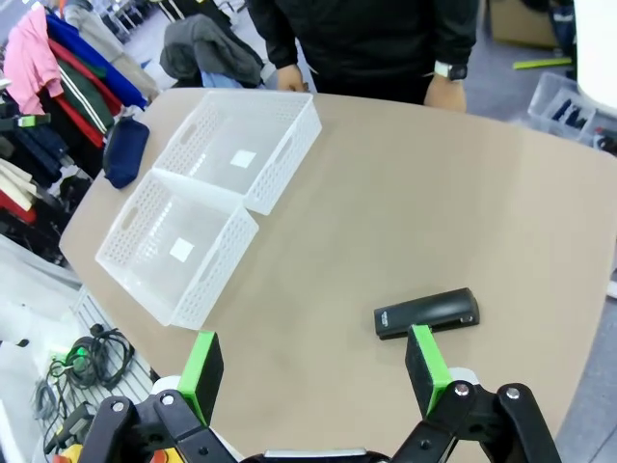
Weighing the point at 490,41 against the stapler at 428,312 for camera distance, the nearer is the stapler at 428,312.
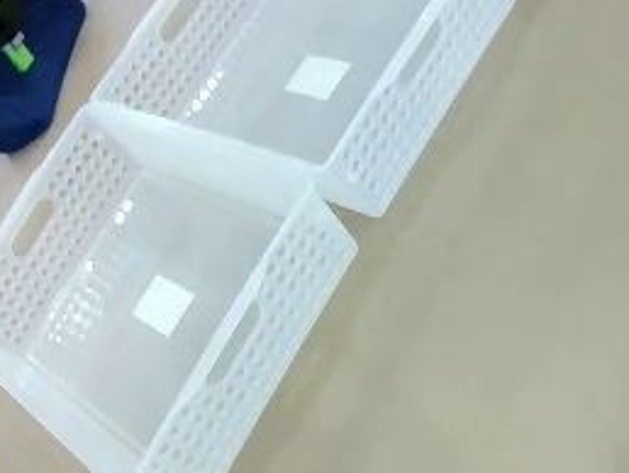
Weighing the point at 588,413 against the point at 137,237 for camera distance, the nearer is the point at 588,413.
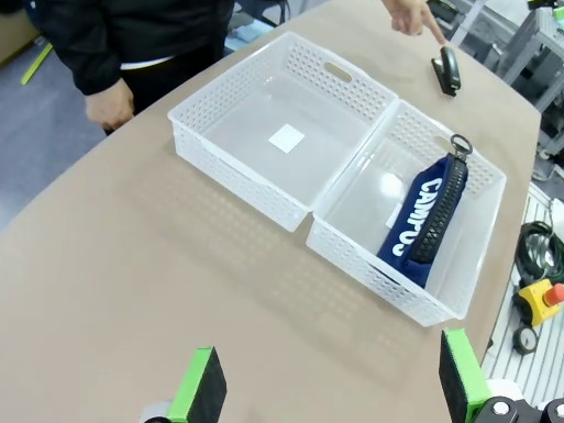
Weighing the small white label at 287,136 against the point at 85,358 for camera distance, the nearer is the point at 85,358.
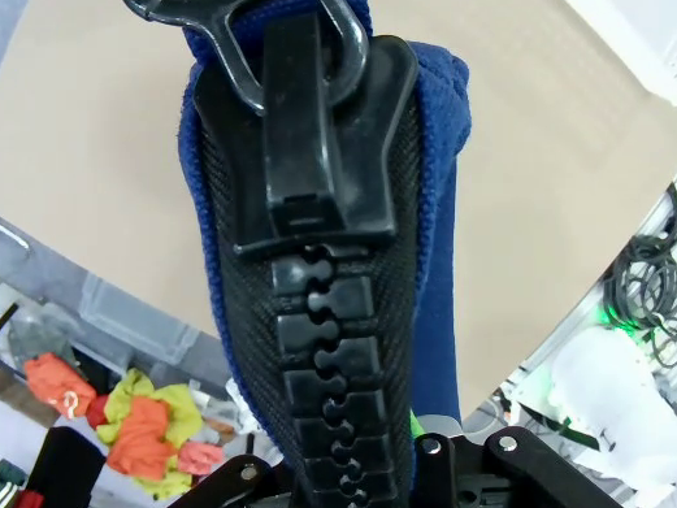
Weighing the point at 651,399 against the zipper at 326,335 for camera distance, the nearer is the zipper at 326,335.
